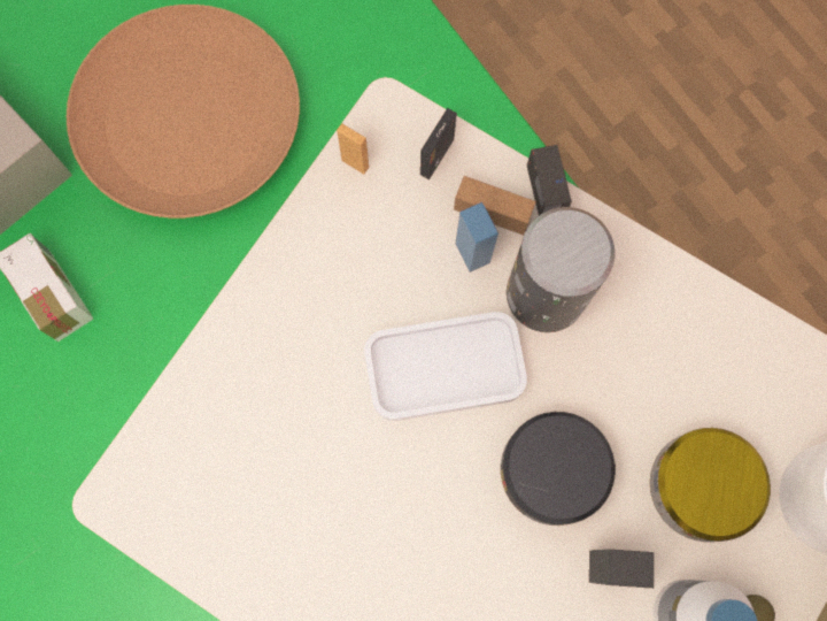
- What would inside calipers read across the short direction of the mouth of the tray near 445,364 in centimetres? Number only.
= 6.2
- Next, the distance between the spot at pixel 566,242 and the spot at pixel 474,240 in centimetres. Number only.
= 7.7
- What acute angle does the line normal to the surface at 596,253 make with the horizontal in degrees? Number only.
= 90
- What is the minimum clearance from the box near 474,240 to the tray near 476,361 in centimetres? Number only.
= 4.0
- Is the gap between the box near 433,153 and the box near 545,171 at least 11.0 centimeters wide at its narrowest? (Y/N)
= N
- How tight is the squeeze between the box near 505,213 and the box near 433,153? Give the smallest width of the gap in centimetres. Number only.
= 2.7
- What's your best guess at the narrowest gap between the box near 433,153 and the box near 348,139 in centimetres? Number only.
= 4.4
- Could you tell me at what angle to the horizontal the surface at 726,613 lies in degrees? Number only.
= 0
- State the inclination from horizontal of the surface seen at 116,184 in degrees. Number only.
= 36
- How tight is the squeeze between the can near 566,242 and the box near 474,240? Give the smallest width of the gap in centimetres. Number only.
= 1.9
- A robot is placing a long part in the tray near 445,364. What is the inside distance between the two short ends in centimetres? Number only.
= 11.4
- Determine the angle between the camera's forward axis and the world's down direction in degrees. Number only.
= 14
